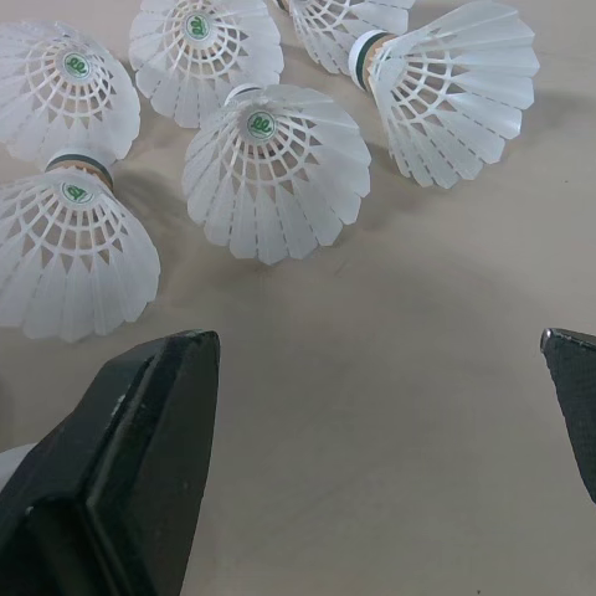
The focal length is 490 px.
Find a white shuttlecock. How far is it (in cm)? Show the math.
Location: (196, 49)
Edge pixels: (132, 63), (282, 63)
Apparent span = 282 − 132 = 150 px
Physical span ≈ 6.9 cm
Distance from the camera = focal length × physical span / apparent span = 490 × 6.9 / 150 = 22.5 cm
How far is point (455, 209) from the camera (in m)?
0.165
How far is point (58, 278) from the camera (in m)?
0.164
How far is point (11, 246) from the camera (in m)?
0.165
